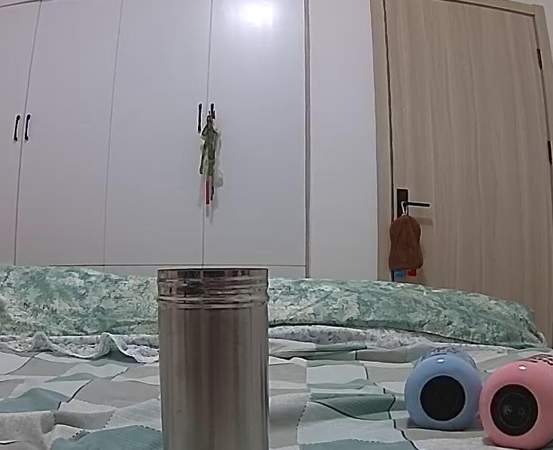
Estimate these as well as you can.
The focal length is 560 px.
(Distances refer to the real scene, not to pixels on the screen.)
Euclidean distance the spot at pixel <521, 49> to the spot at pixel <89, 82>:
207 centimetres
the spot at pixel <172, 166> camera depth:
240 centimetres
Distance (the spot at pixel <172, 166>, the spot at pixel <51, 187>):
56 centimetres
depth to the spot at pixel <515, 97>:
251 centimetres
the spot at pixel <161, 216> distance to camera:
237 centimetres
